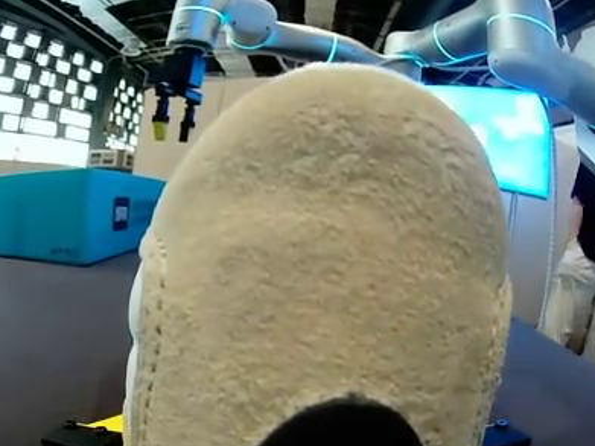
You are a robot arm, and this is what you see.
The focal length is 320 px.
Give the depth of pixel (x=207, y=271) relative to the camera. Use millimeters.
47
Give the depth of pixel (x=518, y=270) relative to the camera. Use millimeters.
2072
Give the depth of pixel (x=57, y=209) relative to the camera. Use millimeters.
377
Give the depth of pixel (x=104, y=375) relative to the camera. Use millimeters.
145
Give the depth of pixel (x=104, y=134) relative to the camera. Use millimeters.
5717
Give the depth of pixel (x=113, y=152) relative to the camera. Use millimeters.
3880
